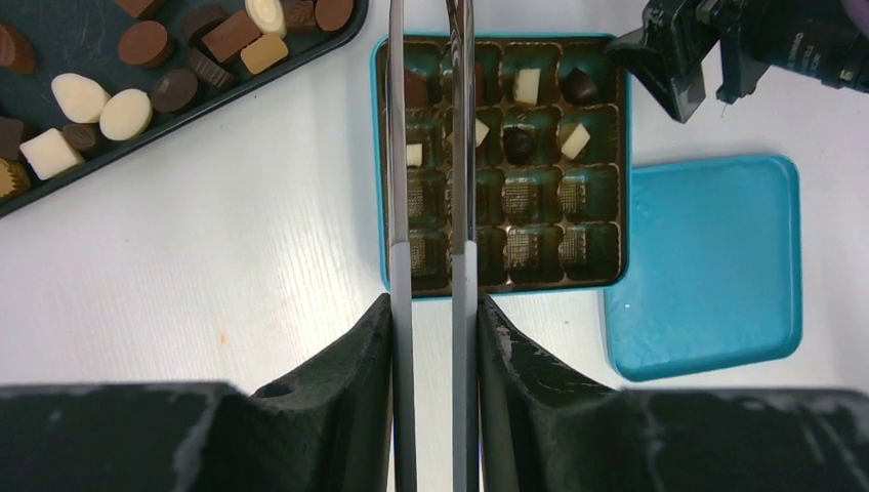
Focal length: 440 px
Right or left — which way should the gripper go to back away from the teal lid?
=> left
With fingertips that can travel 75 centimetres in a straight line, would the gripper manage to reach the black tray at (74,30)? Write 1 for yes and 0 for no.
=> 1
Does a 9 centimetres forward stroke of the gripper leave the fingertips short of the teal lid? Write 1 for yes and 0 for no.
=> 1
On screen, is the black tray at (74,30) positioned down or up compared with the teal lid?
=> up
